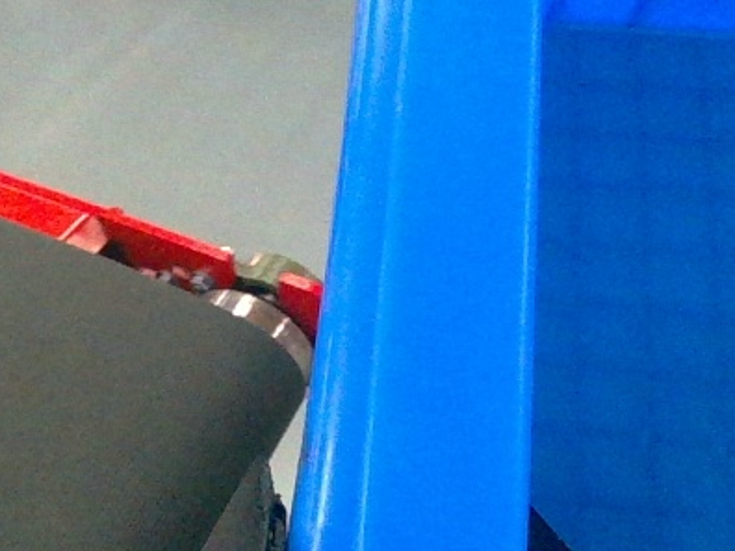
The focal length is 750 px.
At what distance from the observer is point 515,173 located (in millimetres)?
79

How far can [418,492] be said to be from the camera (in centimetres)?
6.8

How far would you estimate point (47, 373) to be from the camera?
1.306ft

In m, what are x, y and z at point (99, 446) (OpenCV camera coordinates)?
(-0.137, 0.087, 0.368)

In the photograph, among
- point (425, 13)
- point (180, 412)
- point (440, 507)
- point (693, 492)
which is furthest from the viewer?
point (180, 412)

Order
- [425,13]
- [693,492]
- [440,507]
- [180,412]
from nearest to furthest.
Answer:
[440,507], [425,13], [693,492], [180,412]

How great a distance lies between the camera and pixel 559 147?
0.887 feet

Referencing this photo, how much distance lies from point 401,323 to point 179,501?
31.5 cm

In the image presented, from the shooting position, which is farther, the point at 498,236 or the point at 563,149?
the point at 563,149

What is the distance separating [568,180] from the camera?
26.7cm

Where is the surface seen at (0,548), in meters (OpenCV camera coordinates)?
(-0.170, 0.127, 0.327)

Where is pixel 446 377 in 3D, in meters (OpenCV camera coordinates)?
(0.007, 0.010, 0.071)

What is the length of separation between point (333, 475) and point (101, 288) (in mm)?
400

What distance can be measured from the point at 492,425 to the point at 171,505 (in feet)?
1.040

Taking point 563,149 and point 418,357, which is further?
point 563,149

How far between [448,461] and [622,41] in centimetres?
26.1

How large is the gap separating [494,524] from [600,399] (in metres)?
0.185

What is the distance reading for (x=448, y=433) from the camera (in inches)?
2.73

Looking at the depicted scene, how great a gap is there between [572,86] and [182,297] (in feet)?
0.846

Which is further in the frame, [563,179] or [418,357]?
[563,179]

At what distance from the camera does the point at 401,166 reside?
0.078 meters

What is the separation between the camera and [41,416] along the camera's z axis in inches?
14.91

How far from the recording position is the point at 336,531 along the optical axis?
7.3cm
